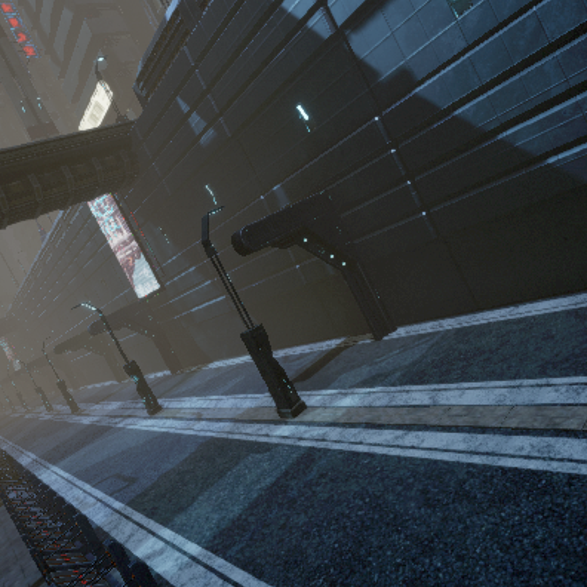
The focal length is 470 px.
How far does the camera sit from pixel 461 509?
6.30m

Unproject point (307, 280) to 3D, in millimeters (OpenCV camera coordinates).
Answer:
(541, -517, 17408)

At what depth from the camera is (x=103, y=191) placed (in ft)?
74.7

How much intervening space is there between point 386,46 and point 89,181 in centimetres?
1489

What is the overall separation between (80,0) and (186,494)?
47885 mm

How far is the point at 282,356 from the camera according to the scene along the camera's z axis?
1943 centimetres

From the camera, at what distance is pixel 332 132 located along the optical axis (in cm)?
1363

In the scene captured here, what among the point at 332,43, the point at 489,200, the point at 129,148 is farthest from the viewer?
the point at 129,148

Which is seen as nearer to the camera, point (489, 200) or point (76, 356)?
point (489, 200)

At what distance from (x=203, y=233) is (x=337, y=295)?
20.5 ft

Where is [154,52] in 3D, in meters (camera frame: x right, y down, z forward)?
(-5.57, -9.76, 18.62)

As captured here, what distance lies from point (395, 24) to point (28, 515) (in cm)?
1625

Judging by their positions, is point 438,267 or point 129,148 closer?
point 438,267

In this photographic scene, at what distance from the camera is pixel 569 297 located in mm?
10707

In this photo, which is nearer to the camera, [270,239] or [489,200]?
[489,200]

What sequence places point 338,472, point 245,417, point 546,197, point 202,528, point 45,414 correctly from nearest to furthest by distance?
point 338,472 < point 202,528 < point 546,197 < point 245,417 < point 45,414

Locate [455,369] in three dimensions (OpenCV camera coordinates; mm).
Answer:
(3485, 1598, 10201)

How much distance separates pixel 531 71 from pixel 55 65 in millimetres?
55871

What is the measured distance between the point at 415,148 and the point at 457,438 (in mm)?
7172

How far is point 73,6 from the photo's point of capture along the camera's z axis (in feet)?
141

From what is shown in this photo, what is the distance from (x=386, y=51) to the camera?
37.1ft

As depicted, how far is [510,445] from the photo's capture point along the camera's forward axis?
697cm

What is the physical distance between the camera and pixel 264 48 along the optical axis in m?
13.7
